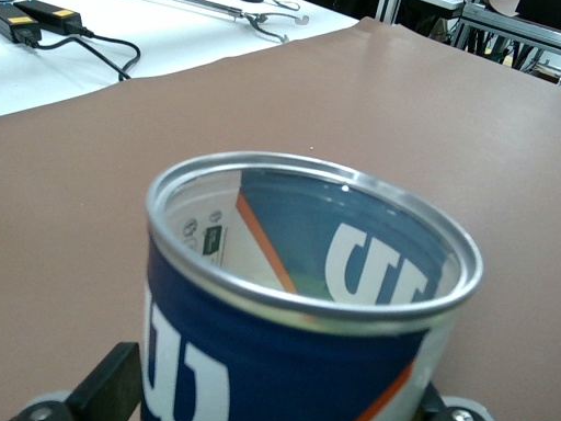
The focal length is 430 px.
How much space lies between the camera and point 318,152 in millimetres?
531

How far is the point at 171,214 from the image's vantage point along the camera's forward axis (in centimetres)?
13.5

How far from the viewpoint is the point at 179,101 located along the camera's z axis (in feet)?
1.925

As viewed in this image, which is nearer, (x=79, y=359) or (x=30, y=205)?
(x=79, y=359)

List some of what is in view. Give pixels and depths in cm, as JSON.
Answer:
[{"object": "can", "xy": [289, 326], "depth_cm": 9.2}, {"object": "white bench", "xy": [21, 79], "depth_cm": 59.1}]

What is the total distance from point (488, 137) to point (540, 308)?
335 millimetres

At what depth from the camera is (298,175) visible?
15.9cm

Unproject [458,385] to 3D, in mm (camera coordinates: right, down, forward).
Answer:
(130, 128, 305)

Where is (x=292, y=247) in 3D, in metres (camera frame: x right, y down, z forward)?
(0.005, 0.014, 0.166)

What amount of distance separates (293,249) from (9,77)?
0.601m

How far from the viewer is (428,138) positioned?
1.974 ft

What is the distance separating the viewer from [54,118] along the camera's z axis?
1.670ft

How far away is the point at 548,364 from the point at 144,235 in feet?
1.158

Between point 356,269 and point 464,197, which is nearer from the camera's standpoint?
point 356,269

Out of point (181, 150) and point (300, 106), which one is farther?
point (300, 106)

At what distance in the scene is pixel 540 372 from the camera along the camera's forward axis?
1.058 feet

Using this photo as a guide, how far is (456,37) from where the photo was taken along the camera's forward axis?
1.572 m
